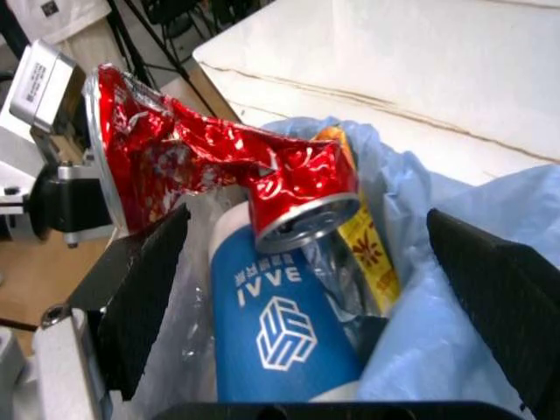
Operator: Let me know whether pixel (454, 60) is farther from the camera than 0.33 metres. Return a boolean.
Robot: true
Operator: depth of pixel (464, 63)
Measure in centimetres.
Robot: 41.8 centimetres
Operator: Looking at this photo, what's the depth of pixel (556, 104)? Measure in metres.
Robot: 0.329 metres
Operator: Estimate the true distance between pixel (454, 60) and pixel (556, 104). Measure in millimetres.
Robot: 138 millimetres
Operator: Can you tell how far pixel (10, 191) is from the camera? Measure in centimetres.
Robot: 16.9 centimetres
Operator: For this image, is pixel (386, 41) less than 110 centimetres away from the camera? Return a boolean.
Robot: true
